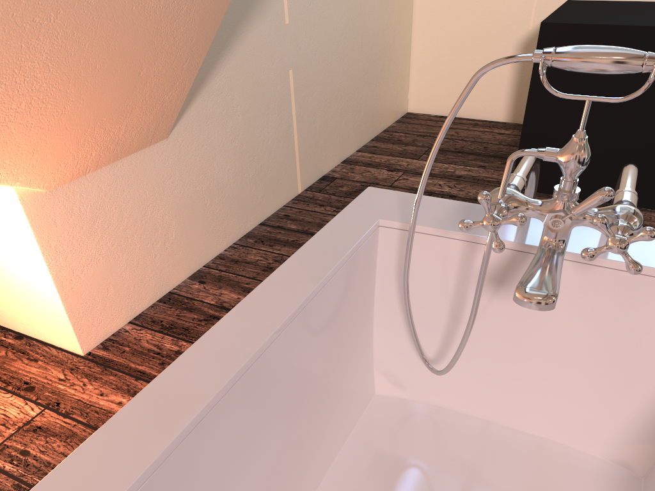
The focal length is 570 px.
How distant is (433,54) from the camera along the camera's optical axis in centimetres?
378

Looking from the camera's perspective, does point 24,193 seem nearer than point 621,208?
No

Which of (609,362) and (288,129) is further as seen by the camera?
(288,129)

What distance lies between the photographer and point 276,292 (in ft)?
2.98

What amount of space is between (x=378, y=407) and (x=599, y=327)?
0.46 m

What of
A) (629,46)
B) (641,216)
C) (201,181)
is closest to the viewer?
(641,216)

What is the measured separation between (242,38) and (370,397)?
5.14 ft

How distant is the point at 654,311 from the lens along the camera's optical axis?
0.96 meters

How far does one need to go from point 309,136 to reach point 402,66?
50.2 inches

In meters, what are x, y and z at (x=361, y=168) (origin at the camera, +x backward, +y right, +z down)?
(-3.15, 0.19, -0.55)

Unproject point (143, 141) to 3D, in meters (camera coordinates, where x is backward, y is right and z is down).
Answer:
(-1.80, -0.58, -0.40)

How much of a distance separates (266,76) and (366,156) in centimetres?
106

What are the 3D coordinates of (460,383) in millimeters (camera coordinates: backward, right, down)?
(-1170, 275, 239)

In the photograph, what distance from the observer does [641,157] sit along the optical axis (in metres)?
2.50

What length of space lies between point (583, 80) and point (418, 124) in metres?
1.46

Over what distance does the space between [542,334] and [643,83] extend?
5.93 ft

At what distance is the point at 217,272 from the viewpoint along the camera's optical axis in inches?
88.6

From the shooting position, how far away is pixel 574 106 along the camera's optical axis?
8.24 feet

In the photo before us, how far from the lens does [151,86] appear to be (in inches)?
61.5

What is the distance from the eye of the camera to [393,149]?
3.39 meters

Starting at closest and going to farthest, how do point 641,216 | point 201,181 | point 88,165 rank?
point 641,216 < point 88,165 < point 201,181

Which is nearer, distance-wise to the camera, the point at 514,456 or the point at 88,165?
the point at 514,456

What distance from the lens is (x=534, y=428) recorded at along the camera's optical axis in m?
1.12
